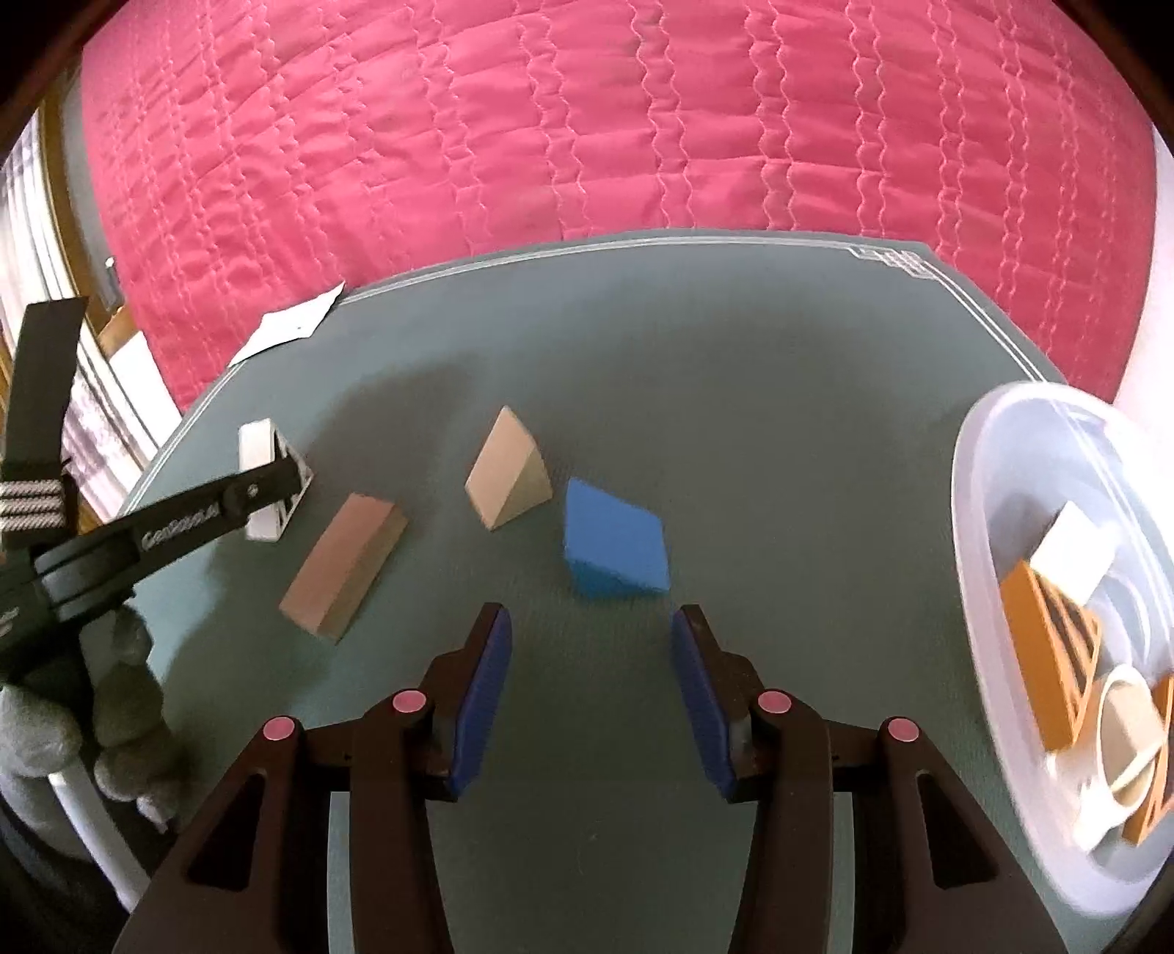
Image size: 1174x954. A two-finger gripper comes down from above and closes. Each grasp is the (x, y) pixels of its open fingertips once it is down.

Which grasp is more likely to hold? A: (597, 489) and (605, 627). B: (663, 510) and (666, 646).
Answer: A

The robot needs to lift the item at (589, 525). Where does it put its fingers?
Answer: [[608, 631], [616, 487]]

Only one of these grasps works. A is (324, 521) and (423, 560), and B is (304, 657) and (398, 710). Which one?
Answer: A

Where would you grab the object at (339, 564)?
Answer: [[298, 667], [399, 489]]

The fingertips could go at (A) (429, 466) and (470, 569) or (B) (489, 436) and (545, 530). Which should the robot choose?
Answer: B

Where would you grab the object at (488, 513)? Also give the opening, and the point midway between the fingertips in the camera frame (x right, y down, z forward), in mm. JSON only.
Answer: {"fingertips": [[475, 452], [533, 522]], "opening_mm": 50, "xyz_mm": [-33, -5, 171]}

